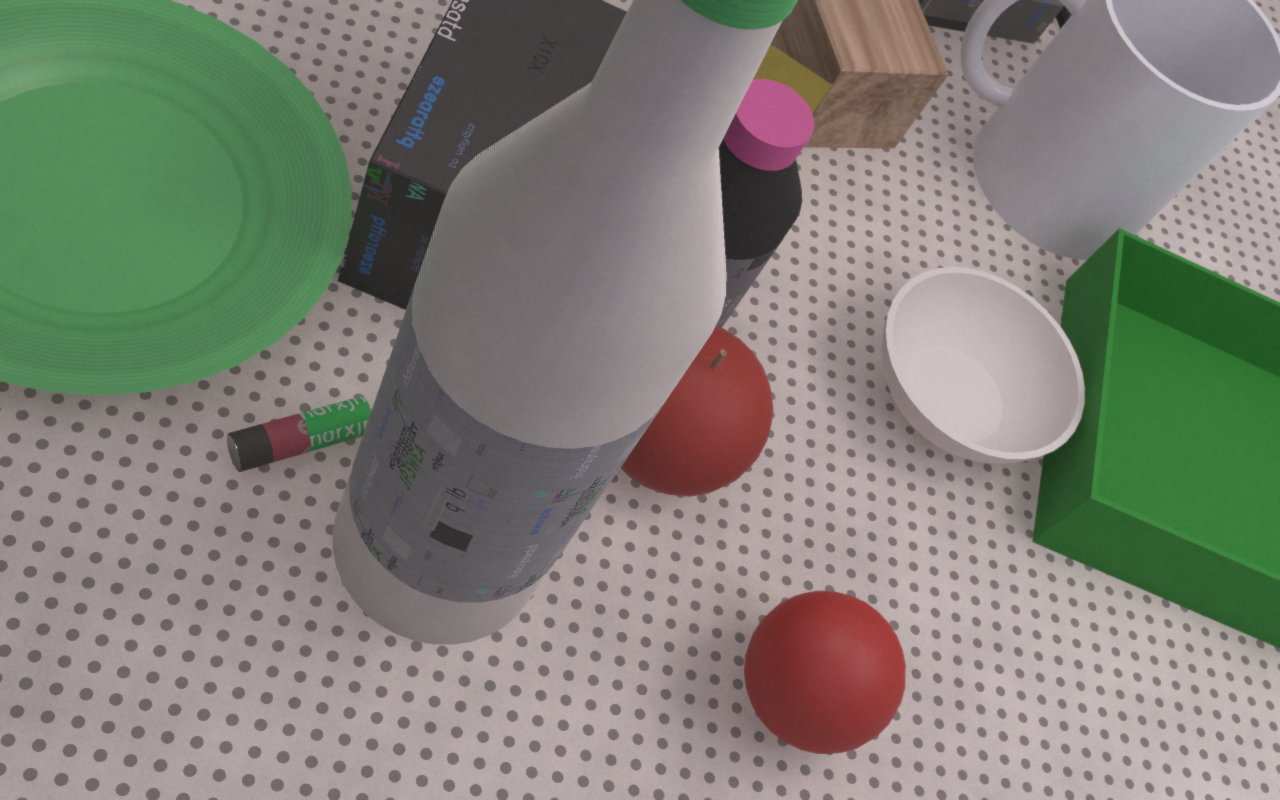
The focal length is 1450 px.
The estimated depth of the cube at (864, 67) from the camera is 63.4 cm.
Between the battery at (298, 433) and the bowl at (981, 367), the one that lies farther from the camera is the bowl.
Seen from the camera, the ball at (825, 672) lies at a depth of 48.5 cm.
As for the spot at pixel (364, 161) and the spot at pixel (1003, 156), the farther away is the spot at pixel (1003, 156).
